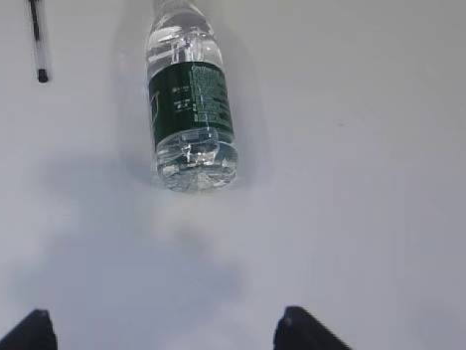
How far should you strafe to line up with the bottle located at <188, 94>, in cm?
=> It's 2.2 centimeters right.
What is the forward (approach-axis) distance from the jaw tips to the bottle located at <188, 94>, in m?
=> Looks like 0.248 meters.
